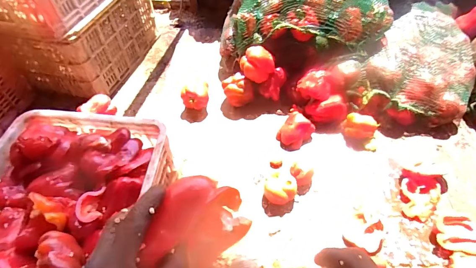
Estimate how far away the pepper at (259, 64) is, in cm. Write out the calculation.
Edges: (246, 49), (273, 72)
True size ≈ 11.8 cm
Size in pixels = sqrt((273 - 246)^2 + (72 - 49)^2) = 35 px
Focal length ≈ 310 px
Depth = focal length * true size / size in pixels = 310 * 11.8 / 35 = 104.5 cm
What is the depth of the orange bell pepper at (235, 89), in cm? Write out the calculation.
Edges: (231, 76), (246, 104)
True size ≈ 11.2 cm
Size in pixels = sqrt((246 - 231)^2 + (104 - 76)^2) = 32 px
Depth = focal length * true size / size in pixels = 310 * 11.2 / 32 = 108.5 cm
